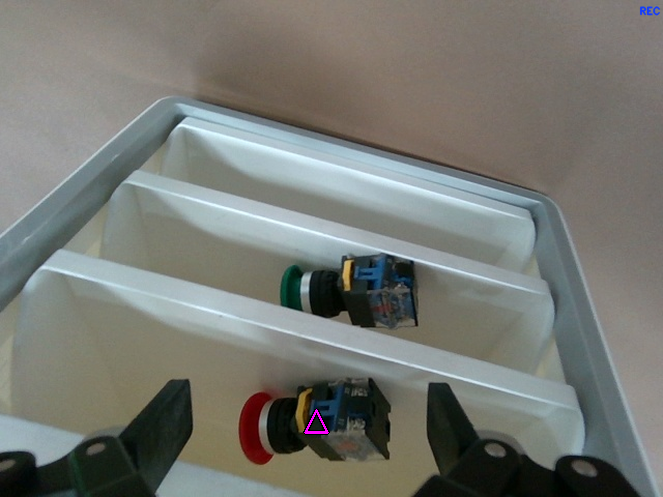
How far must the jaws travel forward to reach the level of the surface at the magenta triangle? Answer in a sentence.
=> In the pointing direction, the distance still to close between the jaws and the surface at the magenta triangle is 3.7 centimeters.
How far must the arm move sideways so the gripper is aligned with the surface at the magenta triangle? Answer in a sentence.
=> The side-to-side move that centers the gripper on the surface at the magenta triangle is 0.1 centimeters right.
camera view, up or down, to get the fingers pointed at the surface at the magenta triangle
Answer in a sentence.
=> In this camera frame, the fingers aim at the surface at the magenta triangle once they move down.
